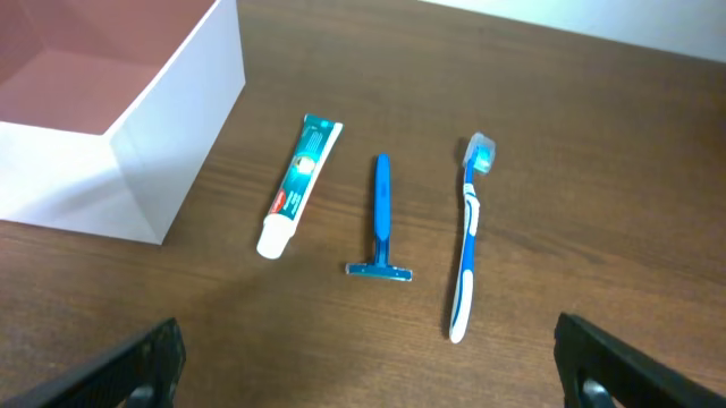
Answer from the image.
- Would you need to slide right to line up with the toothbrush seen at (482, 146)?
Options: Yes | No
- Yes
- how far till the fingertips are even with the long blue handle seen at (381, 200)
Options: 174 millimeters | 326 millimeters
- 174 millimeters
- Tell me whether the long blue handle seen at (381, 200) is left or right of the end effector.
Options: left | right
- right
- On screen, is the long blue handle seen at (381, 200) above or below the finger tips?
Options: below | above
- above
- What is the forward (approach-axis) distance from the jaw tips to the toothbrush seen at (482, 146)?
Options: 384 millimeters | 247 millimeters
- 247 millimeters
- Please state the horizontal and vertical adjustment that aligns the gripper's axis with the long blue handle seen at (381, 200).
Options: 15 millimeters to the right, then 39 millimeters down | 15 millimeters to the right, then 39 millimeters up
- 15 millimeters to the right, then 39 millimeters down
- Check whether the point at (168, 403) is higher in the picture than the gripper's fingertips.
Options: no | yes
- no
